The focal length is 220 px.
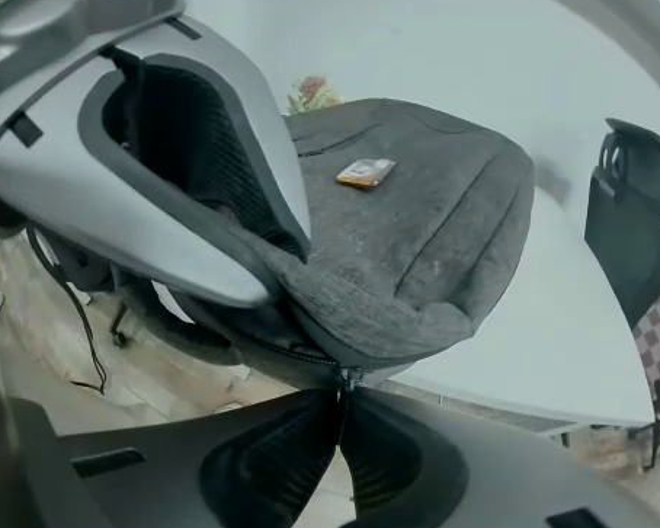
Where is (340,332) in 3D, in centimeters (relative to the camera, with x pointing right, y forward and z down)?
(0.5, 9.5, 3.1)

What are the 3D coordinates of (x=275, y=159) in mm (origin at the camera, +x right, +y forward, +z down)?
(-21, 81, -41)

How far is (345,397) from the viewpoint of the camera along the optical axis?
3.55 inches

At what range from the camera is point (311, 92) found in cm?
42.8

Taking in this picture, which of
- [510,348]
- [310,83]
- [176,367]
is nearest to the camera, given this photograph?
[510,348]

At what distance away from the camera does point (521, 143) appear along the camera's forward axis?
1.741 ft

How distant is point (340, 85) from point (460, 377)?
0.829 metres

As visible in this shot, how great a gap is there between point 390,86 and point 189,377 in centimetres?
135.6

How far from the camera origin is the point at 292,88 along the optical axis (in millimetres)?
452

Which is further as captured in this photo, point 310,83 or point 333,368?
point 310,83

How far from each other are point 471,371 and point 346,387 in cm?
10.0

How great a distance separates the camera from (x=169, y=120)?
7.0 cm

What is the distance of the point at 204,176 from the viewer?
0.082 meters

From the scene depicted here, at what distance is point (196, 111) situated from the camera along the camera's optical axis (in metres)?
0.070

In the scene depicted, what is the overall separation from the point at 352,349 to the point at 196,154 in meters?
0.107

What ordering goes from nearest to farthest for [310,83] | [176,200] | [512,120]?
[176,200]
[310,83]
[512,120]

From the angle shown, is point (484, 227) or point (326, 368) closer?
point (326, 368)

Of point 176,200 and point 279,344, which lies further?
point 279,344

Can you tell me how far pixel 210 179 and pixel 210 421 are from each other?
91 mm

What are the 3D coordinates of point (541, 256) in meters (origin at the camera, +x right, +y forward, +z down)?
(0.292, 0.230, -0.015)

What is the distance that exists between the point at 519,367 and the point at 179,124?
0.257 m

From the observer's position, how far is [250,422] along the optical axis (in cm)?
6.2

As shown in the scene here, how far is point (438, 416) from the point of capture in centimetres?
6.1
